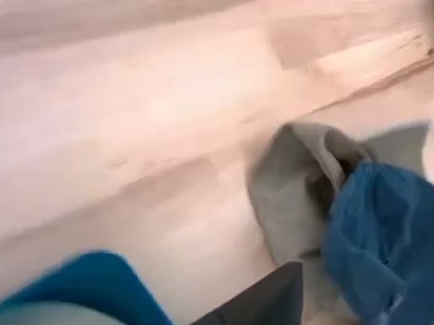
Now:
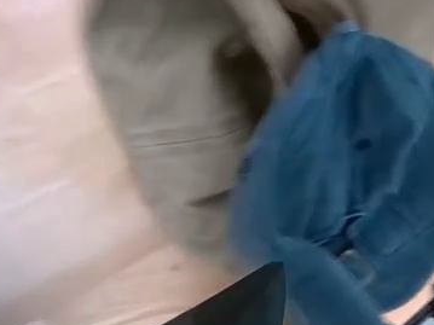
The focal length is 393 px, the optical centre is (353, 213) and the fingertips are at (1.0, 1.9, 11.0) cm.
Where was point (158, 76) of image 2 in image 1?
[281, 194]
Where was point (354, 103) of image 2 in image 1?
[375, 197]
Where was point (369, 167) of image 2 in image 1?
[389, 232]
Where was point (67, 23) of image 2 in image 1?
[243, 177]
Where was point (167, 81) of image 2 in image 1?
[284, 196]
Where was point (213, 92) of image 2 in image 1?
[306, 199]
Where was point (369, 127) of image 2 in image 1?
[385, 209]
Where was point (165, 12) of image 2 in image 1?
[283, 166]
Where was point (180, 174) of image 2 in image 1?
[292, 241]
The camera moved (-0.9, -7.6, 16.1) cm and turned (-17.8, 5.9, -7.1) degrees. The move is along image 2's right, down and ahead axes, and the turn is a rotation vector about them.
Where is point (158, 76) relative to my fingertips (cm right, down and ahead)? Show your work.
In image 1: (281, 194)
Lens distortion: small
With the camera's turn undone = (281, 194) rotated by (17.8, -5.9, 7.1) degrees = (242, 51)
Shift in x = 242 - 158 = 84 px
Pixels from centre = 242 - 353 = -111 px
Depth = (focal length · move right - pixels from centre · move ahead) / shift = (393 · (-0.9) - (-111) · 16.1) / 84 = (-353.7 - (-1787.1)) / 84 = 1433.4 / 84 = 17.1 cm
Right of the camera = (x - centre x) · depth / focal length = (158 - 353) · 17.1 / 393 = -8.5 cm
Down from the camera = (y - centre y) · depth / focal length = (76 - 213) · 17.1 / 393 = -6.0 cm
Offset = (right, down, depth) - fingertips = (-8.5, -6.0, 17.1) - (1.0, 1.9, 11.0) = (-9.5, -7.9, 6.1) cm
Between the fingers? no
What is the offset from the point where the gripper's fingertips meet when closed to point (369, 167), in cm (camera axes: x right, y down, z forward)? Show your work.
In image 1: (389, 232)
Lens distortion: small
With the camera's turn undone = (389, 232) rotated by (17.8, -5.9, 7.1) degrees = (354, 110)
Shift in y = 110 - 167 = -57 px
Pixels from centre = 110 - 213 = -103 px
Depth = (focal length · move down - pixels from centre · move ahead) / shift = (393 · (-7.6) - (-103) · 16.1) / (-57) = (-2986.8 - (-1658.3)) / (-57) = -1328.5 / (-57) = 23.3 cm
Right of the camera = (x - centre x) · depth / focal length = (369 - 353) · 23.3 / 393 = 0.9 cm
Down from the camera = (y - centre y) · depth / focal length = (167 - 213) · 23.3 / 393 = -2.7 cm
Offset = (right, down, depth) - fingertips = (0.9, -2.7, 23.3) - (1.0, 1.9, 11.0) = (-0.1, -4.6, 12.3) cm
Between the fingers? no
